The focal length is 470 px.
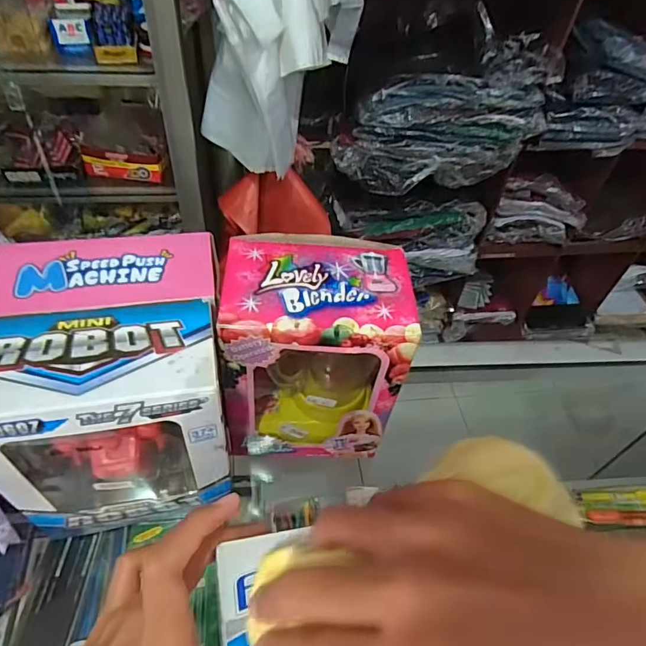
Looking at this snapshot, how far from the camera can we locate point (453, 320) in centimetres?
146.8

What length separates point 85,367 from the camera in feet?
0.699

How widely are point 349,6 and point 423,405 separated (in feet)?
4.223

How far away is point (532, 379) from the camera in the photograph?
6.033 ft

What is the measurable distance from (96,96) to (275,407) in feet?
3.707

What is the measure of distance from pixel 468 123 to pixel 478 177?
5.05 inches

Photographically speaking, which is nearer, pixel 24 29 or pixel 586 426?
pixel 24 29

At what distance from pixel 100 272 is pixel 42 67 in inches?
27.83

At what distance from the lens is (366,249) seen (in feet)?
0.972

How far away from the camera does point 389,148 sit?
3.146ft

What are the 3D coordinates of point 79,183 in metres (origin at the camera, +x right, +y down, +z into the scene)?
(-0.487, -0.278, 0.940)

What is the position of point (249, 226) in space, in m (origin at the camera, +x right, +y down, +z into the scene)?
(-0.153, -0.199, 0.980)

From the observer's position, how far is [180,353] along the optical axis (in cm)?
22.4

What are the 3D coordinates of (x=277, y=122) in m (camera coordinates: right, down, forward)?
(-0.079, -0.340, 0.815)

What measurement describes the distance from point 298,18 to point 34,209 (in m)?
0.795

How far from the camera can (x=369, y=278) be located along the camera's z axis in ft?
0.898

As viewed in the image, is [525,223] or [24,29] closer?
[24,29]

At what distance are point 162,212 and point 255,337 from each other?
1.030 metres

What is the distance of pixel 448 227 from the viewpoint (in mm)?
1162

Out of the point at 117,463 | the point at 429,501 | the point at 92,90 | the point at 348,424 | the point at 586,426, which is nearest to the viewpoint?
the point at 429,501

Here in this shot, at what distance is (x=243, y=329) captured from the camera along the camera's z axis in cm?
24.4

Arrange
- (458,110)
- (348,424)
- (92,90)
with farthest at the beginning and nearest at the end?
(92,90), (458,110), (348,424)

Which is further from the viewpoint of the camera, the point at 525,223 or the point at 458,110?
the point at 525,223
